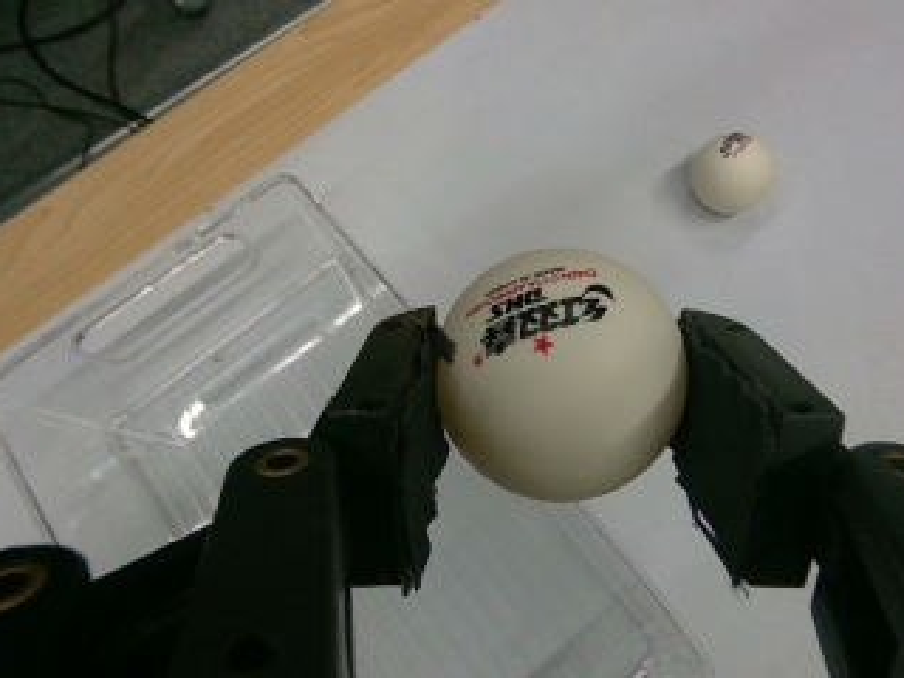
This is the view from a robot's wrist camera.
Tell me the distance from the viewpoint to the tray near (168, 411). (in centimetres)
The tray near (168, 411) sits about 31.0 centimetres away.
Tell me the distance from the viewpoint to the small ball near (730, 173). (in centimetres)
The small ball near (730, 173) sits about 29.4 centimetres away.
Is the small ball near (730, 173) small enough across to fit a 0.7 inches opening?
no
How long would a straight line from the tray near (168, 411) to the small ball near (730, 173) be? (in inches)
Looks like 11.9 inches.
